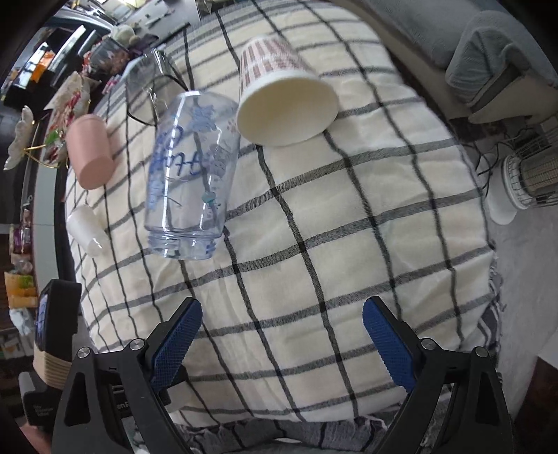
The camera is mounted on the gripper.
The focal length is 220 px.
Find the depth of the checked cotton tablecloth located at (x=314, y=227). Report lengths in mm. Its depth is about 166 mm.
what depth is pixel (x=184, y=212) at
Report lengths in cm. 12.9 cm.
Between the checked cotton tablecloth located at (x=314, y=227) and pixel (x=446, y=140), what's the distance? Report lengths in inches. Straight line: 6.0 in.
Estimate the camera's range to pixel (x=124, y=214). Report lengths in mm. It's roughly 214 mm from the lens.
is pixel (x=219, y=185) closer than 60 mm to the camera no
